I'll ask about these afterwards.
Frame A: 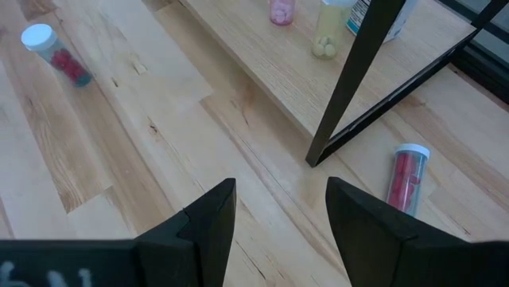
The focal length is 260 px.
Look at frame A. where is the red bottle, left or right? Right.
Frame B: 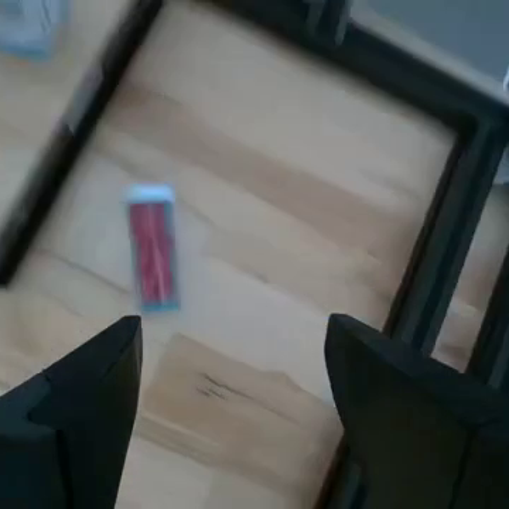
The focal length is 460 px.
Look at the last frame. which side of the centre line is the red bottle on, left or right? Left.
